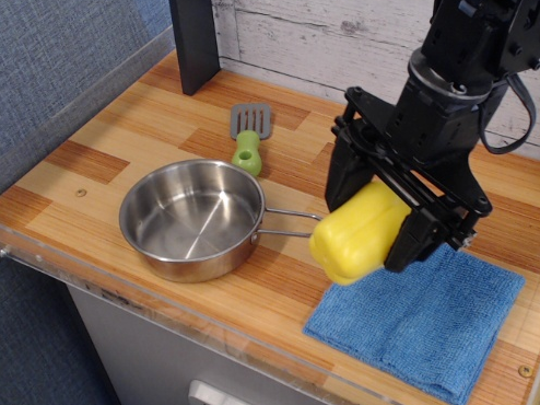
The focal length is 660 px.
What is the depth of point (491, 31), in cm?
27.4
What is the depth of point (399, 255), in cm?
35.0
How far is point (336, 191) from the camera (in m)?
0.373
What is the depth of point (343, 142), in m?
0.355
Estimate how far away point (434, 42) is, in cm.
29.6
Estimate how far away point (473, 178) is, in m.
0.329
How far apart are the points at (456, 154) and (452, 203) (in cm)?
2.8
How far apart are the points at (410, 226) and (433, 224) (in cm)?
1.5
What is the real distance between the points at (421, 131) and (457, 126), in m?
0.018
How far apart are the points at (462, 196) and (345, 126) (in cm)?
7.7
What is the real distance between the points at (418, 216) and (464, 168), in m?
0.034
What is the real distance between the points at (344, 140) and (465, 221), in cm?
7.7
